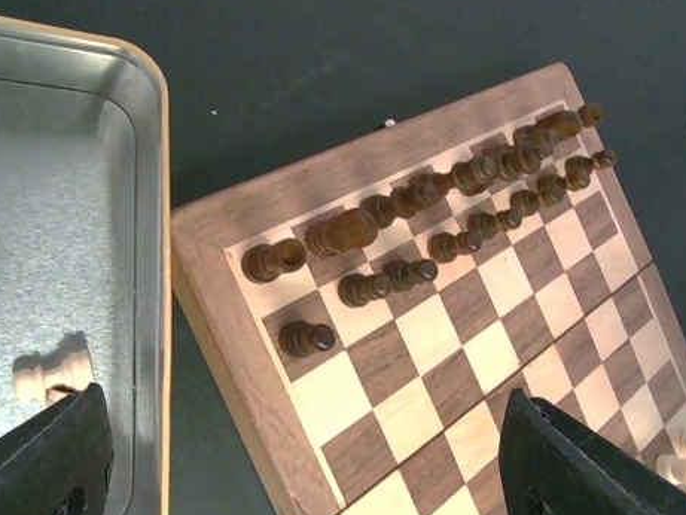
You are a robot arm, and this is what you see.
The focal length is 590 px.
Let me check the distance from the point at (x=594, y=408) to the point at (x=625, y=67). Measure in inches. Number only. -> 10.8
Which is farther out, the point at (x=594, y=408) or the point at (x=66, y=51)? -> point at (x=594, y=408)
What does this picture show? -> A wooden chessboard with dark pieces lined up along one side sits on a dark surface next to a metal tray holding a pale piece, with black gripper fingers at the bottom edge.
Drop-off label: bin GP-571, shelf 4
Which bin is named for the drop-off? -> The drop-off bin is GP-571.
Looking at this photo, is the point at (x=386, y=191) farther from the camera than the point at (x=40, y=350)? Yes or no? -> yes
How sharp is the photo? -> Fairly clear but slightly soft
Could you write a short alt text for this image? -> Overhead view of a wooden chess set beside a metal tray, seen from a gripper's camera.
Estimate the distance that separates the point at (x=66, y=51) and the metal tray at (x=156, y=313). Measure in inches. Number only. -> 3.9
